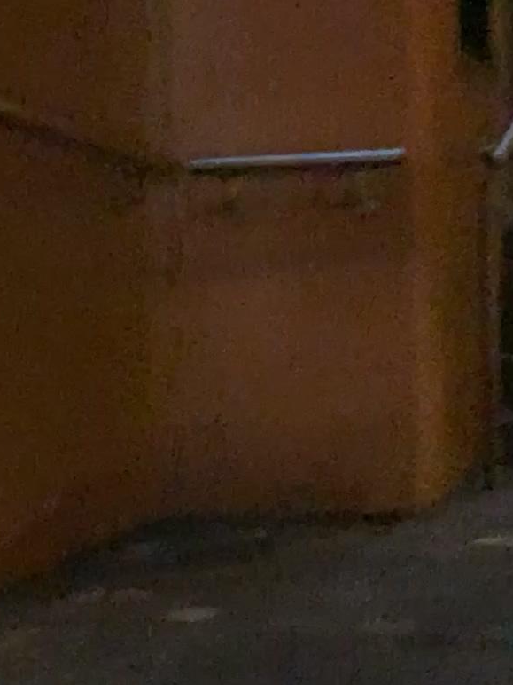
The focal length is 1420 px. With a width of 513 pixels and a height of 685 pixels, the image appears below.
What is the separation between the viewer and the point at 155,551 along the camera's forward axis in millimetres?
2862

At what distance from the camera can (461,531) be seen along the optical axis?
9.69 ft

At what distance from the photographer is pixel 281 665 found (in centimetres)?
207

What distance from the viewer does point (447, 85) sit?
10.8ft

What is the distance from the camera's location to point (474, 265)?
3.45m

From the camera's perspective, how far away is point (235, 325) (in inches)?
131

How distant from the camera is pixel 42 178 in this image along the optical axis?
2.73 metres

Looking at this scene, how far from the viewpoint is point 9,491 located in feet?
8.49

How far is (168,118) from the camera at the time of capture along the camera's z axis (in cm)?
332
